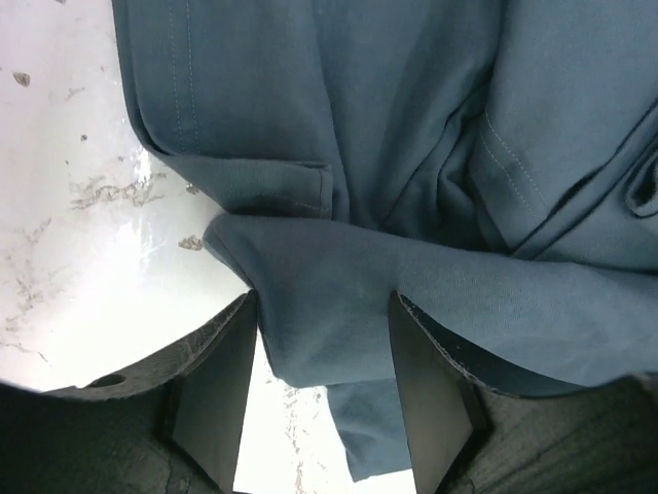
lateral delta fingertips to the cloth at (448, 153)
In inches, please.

2.1in right

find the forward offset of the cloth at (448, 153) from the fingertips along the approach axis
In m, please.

0.057m

